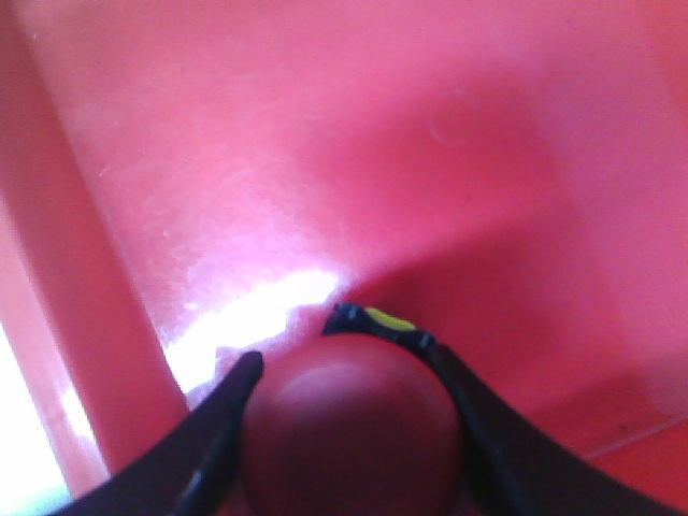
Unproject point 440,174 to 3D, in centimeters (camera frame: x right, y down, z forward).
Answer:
(3.0, -2.2, 16.1)

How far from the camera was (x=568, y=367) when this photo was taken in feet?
0.518

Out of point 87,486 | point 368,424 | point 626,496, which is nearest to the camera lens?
point 626,496

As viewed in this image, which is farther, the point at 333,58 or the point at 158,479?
the point at 333,58

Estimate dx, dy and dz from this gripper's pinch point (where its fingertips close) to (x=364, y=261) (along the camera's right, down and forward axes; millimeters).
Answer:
(4, -27, 45)

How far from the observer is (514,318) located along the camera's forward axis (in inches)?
6.28

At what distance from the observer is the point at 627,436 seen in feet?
0.512

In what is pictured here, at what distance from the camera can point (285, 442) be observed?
0.079 m

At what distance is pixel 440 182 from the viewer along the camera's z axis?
161mm

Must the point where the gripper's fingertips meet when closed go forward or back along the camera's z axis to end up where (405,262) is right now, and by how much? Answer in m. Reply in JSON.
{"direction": "forward", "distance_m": 0.045}

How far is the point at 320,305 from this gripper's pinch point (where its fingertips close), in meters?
0.048

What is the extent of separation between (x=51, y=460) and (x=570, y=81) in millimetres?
195

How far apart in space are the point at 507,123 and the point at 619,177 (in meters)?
0.037

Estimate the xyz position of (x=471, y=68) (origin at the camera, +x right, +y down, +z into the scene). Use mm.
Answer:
(40, -54, 161)

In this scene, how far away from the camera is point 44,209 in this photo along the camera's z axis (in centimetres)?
14.8

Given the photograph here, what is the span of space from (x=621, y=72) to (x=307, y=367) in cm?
13.5

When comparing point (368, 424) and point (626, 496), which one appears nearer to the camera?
point (626, 496)

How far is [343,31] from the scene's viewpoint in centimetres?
16.3

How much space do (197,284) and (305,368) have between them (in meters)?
0.086

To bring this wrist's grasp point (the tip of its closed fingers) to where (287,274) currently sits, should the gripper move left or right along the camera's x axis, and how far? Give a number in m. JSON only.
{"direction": "left", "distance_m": 0.019}

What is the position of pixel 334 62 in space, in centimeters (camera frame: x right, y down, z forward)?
(-0.2, -5.6, 16.3)

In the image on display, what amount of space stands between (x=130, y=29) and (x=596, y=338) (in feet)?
0.553

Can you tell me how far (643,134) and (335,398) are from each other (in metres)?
0.131

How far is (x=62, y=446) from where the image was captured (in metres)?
0.133

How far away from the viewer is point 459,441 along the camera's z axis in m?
0.079

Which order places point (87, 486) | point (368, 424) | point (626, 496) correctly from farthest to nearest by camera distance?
point (87, 486) → point (368, 424) → point (626, 496)

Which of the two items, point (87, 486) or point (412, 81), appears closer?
point (87, 486)
